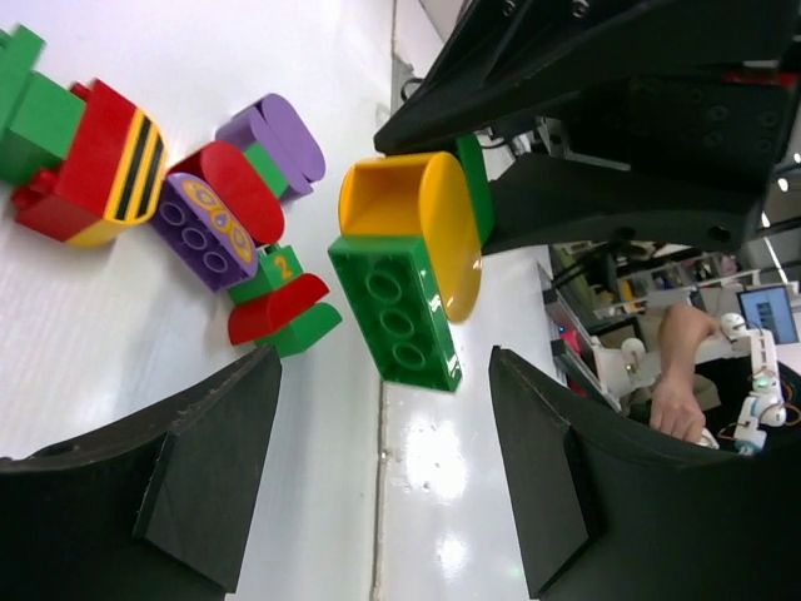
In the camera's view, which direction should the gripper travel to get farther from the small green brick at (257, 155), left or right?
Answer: right
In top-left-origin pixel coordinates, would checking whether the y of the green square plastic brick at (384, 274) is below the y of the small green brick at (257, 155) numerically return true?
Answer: no
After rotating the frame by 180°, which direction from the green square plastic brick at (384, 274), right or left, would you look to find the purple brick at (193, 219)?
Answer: right
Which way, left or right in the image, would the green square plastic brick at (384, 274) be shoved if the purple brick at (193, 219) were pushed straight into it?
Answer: right
